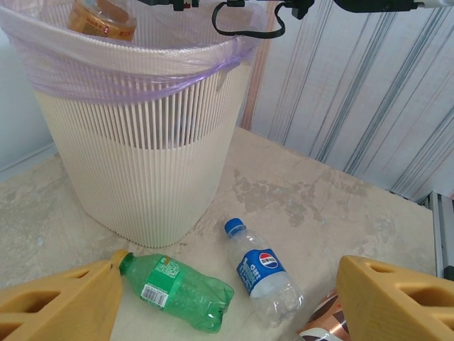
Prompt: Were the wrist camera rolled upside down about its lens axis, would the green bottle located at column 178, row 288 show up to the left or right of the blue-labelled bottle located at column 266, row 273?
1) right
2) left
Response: 1)

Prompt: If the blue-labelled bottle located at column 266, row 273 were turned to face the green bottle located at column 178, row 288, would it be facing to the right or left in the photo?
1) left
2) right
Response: 1)

